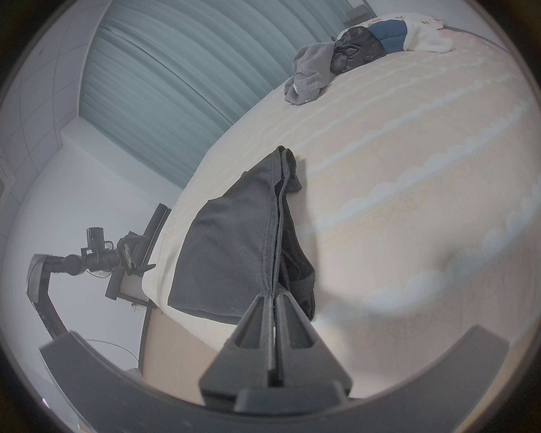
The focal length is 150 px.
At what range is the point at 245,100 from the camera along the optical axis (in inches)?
49.38

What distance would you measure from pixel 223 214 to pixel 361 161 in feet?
0.684

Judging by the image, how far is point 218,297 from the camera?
14.9 cm

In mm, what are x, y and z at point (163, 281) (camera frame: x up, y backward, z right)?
(-202, -370, -334)

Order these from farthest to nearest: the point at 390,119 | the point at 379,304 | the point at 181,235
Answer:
the point at 181,235 > the point at 390,119 > the point at 379,304

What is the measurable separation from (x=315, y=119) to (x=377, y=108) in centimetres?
11.5

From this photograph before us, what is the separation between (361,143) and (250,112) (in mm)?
993

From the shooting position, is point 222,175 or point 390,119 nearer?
point 390,119

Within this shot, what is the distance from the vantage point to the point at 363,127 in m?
0.147

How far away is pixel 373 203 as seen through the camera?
10.3 cm

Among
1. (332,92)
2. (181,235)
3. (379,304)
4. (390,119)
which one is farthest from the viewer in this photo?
(181,235)

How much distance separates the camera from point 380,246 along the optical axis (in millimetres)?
85

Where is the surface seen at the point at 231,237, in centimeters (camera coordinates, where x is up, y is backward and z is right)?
(-2.7, -18.9, -5.1)

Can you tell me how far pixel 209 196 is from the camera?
42.0 cm

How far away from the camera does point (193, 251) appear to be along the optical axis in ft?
0.838

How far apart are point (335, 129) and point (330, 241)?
0.550 feet

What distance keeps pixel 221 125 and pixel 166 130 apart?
2.585 ft

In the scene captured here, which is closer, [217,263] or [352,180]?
[352,180]

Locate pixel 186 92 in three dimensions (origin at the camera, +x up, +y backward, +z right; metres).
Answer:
(1.339, -1.140, -0.907)

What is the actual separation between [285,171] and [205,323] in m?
0.222

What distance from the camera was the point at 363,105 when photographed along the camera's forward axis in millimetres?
163

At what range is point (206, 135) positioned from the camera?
159.0cm

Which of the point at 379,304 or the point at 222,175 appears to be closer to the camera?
the point at 379,304
